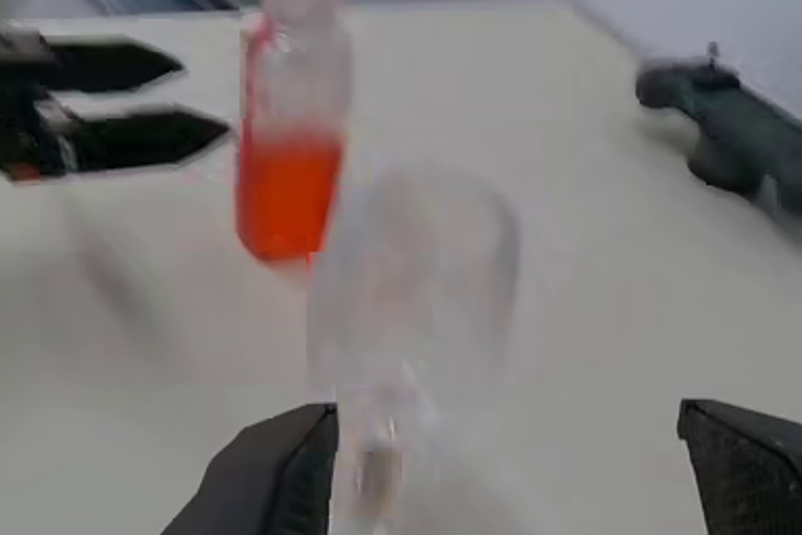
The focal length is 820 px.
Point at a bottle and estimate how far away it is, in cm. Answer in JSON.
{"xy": [298, 48], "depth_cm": 41.1}
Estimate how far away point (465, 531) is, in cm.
36.9
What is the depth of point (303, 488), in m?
0.080
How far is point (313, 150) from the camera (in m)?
0.457
